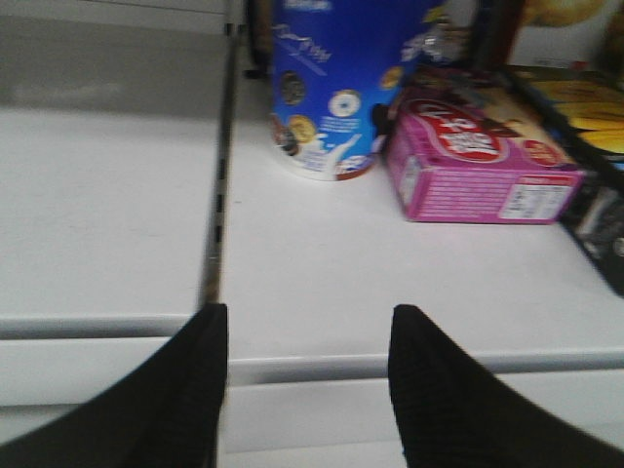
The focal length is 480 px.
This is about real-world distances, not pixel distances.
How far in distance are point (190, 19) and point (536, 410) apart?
1.502 feet

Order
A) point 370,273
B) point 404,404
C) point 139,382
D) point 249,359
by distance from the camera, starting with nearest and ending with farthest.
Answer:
1. point 139,382
2. point 404,404
3. point 249,359
4. point 370,273

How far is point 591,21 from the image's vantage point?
0.401m

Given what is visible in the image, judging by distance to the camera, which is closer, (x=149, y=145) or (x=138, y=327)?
(x=138, y=327)

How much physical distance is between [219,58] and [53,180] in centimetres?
21.4

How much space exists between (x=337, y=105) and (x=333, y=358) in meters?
0.128

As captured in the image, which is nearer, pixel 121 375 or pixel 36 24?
pixel 121 375

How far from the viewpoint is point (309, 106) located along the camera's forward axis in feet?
0.822

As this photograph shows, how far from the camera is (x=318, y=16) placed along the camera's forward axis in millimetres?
216

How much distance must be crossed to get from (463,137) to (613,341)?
122mm

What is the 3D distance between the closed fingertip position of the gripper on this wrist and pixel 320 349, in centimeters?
6.9

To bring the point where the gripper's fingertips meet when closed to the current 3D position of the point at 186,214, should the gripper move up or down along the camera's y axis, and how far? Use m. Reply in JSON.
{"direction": "up", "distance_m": 0.033}

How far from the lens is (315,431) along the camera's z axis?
0.185 meters

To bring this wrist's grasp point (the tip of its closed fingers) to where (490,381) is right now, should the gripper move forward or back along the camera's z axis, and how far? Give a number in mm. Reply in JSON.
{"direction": "back", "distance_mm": 38}

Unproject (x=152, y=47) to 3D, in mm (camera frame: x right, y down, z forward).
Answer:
(-137, -149, 418)

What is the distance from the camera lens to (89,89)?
34.0 cm

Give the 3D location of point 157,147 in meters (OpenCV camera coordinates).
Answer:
(-0.092, -0.043, 0.289)

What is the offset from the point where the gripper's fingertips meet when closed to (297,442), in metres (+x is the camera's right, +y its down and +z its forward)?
(-0.005, 0.056, 0.066)

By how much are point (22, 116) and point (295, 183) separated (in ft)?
0.572

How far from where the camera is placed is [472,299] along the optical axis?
0.217 metres

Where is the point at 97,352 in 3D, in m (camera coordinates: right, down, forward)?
(-0.081, 0.051, 0.184)

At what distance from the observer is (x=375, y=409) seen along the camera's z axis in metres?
0.186

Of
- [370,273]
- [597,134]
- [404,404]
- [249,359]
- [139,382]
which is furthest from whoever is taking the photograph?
[597,134]

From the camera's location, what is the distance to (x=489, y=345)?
19.7 centimetres

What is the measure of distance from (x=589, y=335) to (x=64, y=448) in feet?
0.696

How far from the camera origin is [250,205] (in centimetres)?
25.4
